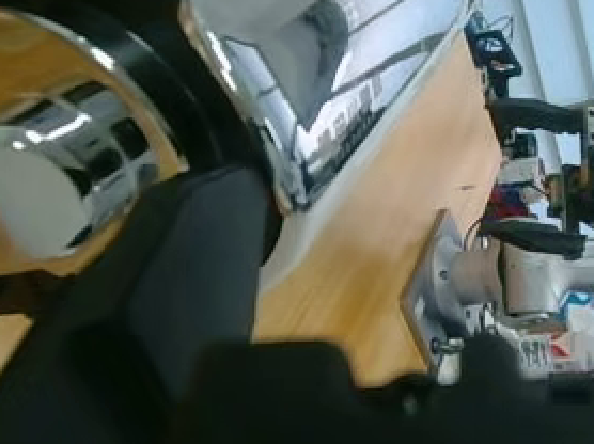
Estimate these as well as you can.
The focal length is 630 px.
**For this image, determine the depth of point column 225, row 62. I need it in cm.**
Roughly 12.5 cm

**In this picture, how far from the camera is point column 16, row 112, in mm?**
Roughly 131 mm

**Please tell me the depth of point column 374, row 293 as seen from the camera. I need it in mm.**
Roughly 618 mm

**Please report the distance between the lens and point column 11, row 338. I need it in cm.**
Roughly 32.7 cm

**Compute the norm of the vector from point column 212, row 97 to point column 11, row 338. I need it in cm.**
Roughly 23.8 cm

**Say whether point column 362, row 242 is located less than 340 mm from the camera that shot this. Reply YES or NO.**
NO

